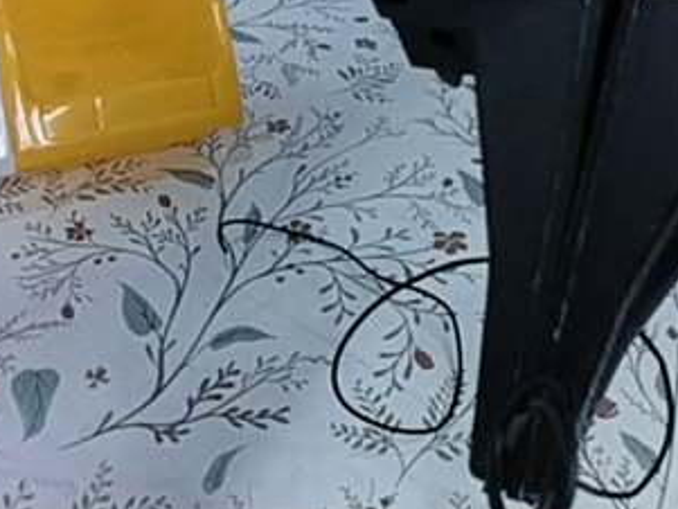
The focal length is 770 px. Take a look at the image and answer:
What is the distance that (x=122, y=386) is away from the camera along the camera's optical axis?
0.29 m

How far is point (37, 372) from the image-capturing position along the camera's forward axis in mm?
293

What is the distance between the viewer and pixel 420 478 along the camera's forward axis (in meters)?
0.28

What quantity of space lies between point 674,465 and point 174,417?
20.0cm

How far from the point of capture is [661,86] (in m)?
0.10

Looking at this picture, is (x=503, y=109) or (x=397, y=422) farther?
(x=397, y=422)

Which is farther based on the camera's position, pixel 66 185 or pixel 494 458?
pixel 66 185

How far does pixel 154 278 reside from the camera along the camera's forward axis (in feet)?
1.11

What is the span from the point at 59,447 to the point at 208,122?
0.18 meters

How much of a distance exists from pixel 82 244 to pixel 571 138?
0.29 m

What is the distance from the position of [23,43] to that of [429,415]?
350 mm

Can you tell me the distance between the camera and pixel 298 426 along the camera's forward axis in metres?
0.29

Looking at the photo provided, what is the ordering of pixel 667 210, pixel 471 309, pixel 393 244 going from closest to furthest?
pixel 667 210 < pixel 471 309 < pixel 393 244

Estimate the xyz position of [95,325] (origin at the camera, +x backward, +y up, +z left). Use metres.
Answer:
(-0.315, -0.031, 0.103)

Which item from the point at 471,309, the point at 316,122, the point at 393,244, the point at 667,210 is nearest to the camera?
the point at 667,210

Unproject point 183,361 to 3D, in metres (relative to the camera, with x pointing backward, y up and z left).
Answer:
(-0.308, -0.044, 0.063)

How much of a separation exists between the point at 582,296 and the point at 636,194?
0.054 ft

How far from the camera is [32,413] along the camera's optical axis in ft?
0.92

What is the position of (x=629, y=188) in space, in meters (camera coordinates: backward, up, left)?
(-0.103, 0.009, -0.041)

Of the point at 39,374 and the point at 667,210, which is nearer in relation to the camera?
the point at 667,210

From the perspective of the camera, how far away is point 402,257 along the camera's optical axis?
1.209ft

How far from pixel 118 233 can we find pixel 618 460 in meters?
0.24

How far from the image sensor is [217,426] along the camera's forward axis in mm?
287
